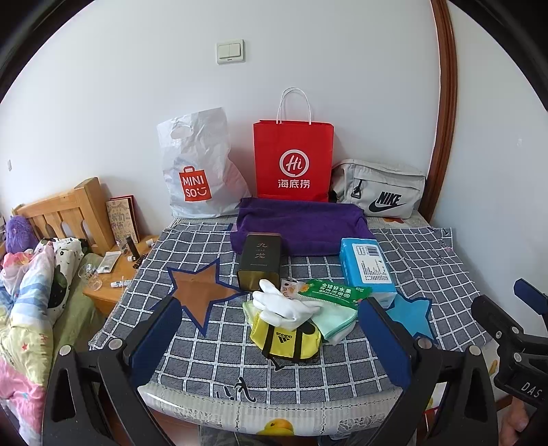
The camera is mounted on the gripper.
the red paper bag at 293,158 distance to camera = 22.7in
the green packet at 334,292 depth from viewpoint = 14.0in
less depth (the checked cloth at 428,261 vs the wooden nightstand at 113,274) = The checked cloth
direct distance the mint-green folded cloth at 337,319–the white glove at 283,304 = 3.7in
